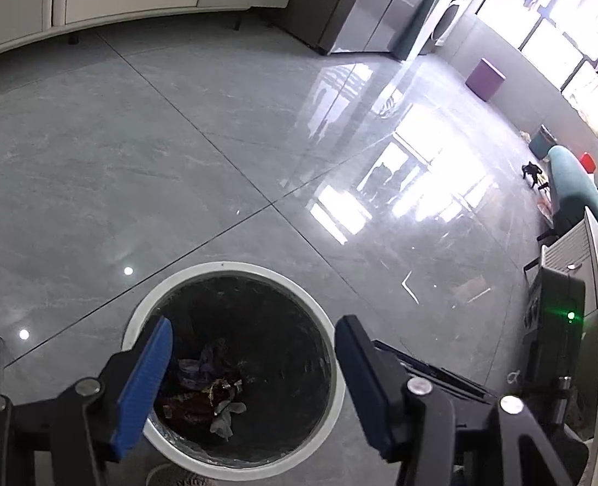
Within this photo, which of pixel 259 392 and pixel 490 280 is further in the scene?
pixel 490 280

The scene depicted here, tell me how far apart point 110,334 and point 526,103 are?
4054 millimetres

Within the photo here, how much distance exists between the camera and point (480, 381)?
33.44 inches

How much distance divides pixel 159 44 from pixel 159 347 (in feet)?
4.452

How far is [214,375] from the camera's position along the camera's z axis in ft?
1.564

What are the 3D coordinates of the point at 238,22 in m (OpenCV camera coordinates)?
(-0.259, -1.075, 1.358)

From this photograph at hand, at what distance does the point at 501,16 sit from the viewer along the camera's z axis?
2.532 metres

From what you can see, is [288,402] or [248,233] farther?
[248,233]

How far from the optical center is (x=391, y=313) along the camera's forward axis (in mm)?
833

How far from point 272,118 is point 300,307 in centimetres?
82.5

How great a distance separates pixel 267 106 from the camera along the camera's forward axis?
109.2 cm

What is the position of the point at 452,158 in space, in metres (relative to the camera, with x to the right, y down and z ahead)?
(0.799, -0.420, 1.560)

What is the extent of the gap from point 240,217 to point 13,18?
3.094 ft

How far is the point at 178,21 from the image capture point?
4.038ft

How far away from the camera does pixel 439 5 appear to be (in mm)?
1835

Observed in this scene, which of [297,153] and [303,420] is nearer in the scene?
[303,420]

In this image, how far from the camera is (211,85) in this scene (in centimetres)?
103.2
